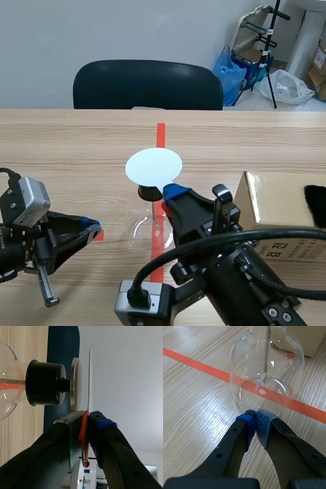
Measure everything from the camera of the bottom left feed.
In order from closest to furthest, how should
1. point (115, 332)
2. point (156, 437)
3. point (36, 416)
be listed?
1. point (36, 416)
2. point (115, 332)
3. point (156, 437)

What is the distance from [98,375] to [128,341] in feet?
1.160

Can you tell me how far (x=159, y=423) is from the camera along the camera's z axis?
1.771m

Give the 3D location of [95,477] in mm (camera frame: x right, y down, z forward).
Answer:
(197, 975, 2416)

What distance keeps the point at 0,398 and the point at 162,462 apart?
265.3 centimetres

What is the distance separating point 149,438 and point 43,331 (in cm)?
194.7

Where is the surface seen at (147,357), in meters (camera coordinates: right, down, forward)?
(0.431, -0.332, 1.125)

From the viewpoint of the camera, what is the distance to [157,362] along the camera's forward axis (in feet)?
3.751

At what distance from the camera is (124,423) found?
188.4 centimetres

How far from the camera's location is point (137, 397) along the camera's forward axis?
1476mm

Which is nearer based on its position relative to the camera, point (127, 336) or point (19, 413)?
point (19, 413)

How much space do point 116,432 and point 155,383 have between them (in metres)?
1.342

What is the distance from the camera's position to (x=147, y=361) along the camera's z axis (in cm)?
114.8

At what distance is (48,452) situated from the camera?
0.081m

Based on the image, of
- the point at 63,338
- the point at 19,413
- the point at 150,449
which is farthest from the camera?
the point at 150,449

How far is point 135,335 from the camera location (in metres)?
1.013

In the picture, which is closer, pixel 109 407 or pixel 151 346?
pixel 151 346

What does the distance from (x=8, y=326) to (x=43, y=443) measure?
32.0 centimetres

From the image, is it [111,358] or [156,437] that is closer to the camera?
[111,358]

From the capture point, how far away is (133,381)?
1325mm

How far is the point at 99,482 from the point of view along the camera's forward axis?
2592 millimetres

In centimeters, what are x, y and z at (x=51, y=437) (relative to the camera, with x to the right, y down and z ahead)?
(-1.5, 1.5, 9.1)

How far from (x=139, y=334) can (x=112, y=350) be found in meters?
0.194
